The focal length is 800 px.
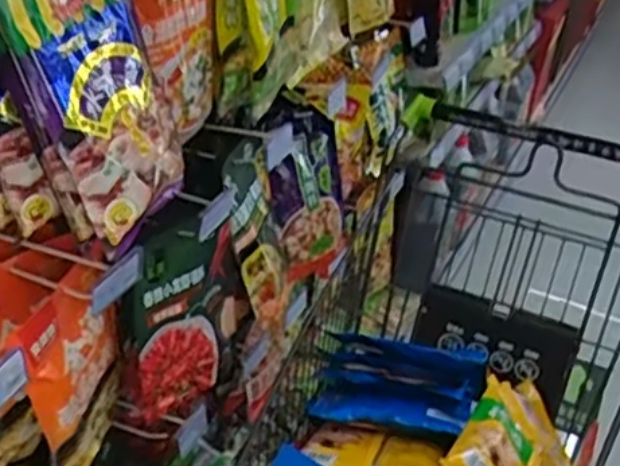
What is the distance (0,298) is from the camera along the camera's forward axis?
0.908 meters

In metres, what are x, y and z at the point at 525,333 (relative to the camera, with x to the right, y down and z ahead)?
(0.325, 0.151, 1.210)

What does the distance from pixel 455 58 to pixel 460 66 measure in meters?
0.031

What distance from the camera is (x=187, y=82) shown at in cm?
93.6

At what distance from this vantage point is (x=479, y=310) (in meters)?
1.224

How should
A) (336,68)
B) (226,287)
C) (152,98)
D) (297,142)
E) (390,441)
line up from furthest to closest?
(336,68) → (297,142) → (226,287) → (390,441) → (152,98)

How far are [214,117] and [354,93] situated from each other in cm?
50.8

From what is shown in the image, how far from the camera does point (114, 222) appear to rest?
0.742 m

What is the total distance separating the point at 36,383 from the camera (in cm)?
84.9

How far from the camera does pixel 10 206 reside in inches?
29.27

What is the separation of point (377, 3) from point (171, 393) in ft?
2.375

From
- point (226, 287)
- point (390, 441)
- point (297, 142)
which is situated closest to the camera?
point (390, 441)

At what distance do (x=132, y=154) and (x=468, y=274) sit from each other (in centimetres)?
62.4

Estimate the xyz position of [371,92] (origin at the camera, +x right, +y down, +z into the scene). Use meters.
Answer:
(0.123, -0.280, 1.589)

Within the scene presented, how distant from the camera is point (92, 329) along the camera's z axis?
95.2 cm

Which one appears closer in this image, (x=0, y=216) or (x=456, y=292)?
(x=0, y=216)

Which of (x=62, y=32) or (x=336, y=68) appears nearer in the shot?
(x=62, y=32)

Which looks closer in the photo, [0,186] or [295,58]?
[0,186]

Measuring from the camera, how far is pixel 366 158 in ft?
5.444

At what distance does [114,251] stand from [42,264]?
195 mm

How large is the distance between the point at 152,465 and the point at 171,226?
0.623 meters

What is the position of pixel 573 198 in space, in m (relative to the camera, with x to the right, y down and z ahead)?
(0.377, -0.049, 1.149)

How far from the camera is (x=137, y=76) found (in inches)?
30.52
